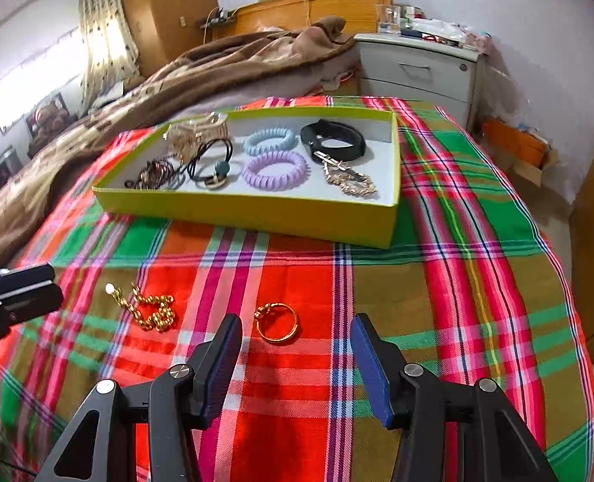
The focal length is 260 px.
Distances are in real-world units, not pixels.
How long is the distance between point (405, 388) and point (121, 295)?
7.10 inches

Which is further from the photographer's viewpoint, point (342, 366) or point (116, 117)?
point (116, 117)

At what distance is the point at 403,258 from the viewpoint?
0.481ft

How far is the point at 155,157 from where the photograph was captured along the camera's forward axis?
284mm

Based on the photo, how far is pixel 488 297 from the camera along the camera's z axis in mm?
120

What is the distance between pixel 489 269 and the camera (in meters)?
0.13

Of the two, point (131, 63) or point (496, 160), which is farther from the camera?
point (131, 63)

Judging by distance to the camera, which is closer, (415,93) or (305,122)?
(305,122)

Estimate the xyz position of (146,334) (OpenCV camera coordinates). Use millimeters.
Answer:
(-90, 55, 132)

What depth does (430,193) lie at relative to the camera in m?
0.18

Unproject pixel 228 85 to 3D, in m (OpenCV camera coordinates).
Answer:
(-0.168, -0.386, 0.551)

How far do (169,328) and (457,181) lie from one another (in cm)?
23.8

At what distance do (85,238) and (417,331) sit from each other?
0.30m

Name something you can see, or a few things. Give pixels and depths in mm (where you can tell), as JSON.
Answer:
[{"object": "gold chain", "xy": [164, 317]}, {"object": "gold bangle", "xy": [278, 323]}, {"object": "yellow-green tray", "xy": [253, 216], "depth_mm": 163}]

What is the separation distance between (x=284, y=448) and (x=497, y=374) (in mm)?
110

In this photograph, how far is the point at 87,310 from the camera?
14.7 centimetres

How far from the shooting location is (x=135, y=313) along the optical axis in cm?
14.1

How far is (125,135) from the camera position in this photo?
0.38 meters
